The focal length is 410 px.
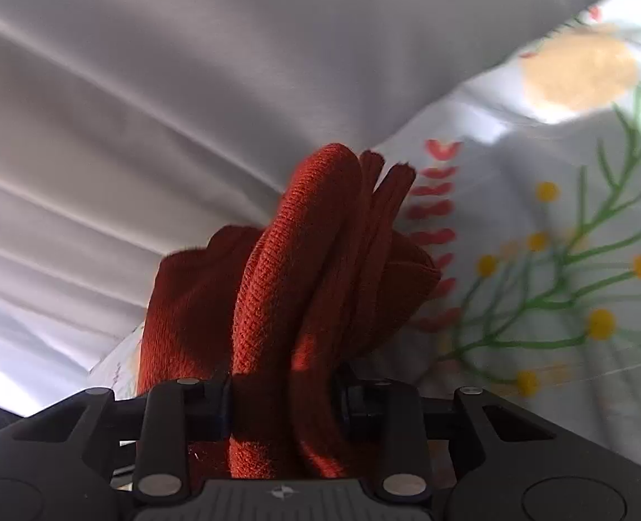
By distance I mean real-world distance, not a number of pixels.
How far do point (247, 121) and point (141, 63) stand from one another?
0.10 meters

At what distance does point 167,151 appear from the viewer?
14.44 inches

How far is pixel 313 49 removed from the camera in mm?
280

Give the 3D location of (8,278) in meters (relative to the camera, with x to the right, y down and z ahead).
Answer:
(-0.525, 0.028, 0.551)

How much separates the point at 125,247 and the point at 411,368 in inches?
16.67

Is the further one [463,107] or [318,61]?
[318,61]

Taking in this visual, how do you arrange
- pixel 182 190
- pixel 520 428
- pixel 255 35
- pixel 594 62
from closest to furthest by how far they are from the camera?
pixel 520 428, pixel 594 62, pixel 255 35, pixel 182 190

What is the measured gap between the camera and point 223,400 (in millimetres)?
95

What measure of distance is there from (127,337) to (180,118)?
425 millimetres

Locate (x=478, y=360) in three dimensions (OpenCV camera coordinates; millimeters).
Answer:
(66, 41, 159)

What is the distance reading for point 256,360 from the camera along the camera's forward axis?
0.355ft

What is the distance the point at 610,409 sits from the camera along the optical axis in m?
0.11

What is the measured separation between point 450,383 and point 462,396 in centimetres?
8.5

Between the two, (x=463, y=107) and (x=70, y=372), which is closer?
(x=463, y=107)

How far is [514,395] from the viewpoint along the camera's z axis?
5.51 inches

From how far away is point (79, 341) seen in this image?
2.345ft

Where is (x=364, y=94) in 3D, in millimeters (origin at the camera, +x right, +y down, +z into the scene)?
(38, -134, 316)

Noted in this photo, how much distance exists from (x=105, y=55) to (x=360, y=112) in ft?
0.71

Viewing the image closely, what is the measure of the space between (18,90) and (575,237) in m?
0.42

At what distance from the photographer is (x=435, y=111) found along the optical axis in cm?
24.1

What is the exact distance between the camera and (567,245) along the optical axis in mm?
146

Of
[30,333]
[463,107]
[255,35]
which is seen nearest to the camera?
[463,107]

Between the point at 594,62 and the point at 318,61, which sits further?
the point at 318,61
